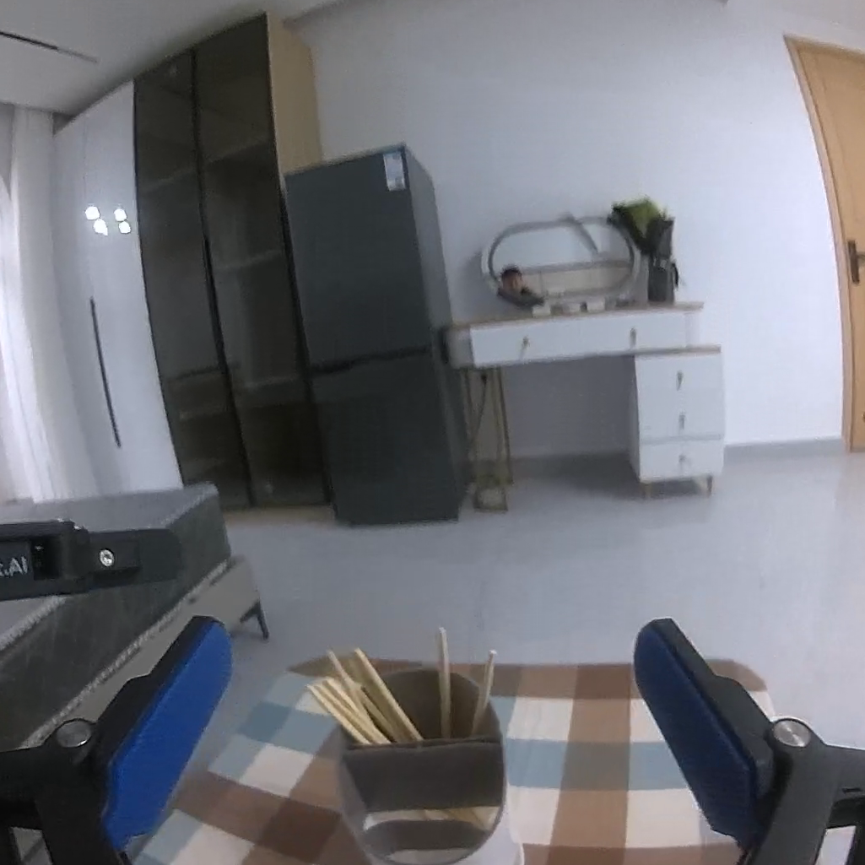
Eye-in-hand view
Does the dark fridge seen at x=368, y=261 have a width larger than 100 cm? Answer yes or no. no
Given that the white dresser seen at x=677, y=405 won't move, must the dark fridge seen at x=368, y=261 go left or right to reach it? right
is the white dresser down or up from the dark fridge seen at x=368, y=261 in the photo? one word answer down
